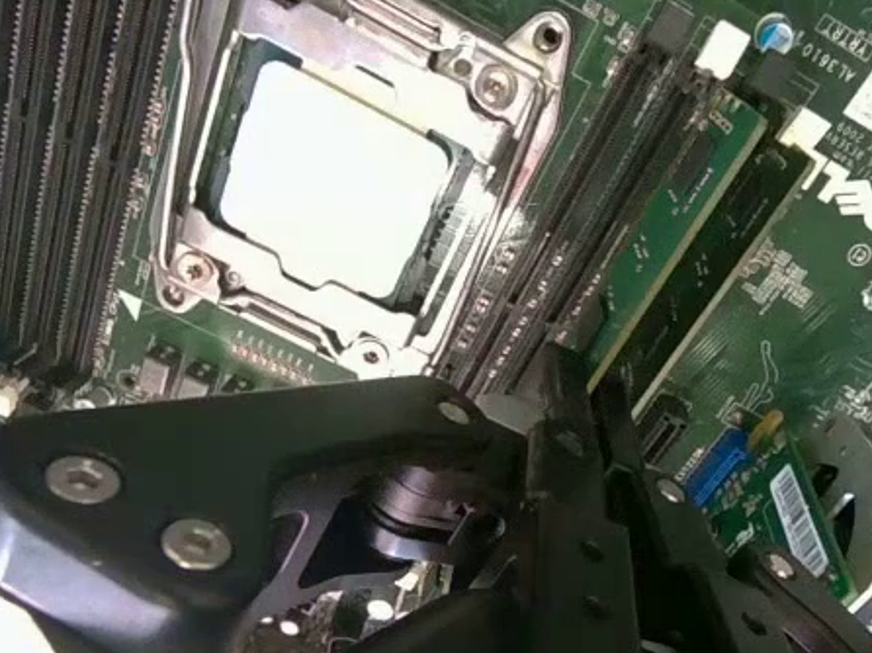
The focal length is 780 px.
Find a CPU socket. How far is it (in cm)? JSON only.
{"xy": [360, 137], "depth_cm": 16.2}
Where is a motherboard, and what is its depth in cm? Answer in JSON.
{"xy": [829, 210], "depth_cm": 16.8}
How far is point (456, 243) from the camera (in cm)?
17.6
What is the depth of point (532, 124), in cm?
16.2
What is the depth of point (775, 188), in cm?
14.2
